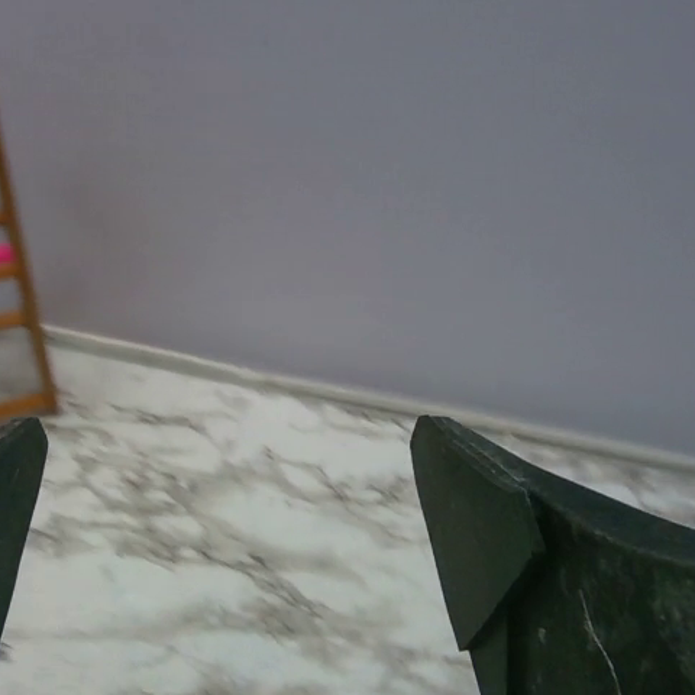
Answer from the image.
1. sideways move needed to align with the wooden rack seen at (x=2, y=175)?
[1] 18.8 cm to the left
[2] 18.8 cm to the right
[1] 18.8 cm to the left
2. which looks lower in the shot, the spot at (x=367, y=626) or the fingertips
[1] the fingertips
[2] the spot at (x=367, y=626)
[2] the spot at (x=367, y=626)
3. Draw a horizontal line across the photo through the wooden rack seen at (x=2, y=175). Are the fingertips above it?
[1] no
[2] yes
[1] no
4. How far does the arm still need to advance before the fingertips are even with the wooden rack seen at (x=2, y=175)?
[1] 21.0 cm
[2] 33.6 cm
[2] 33.6 cm
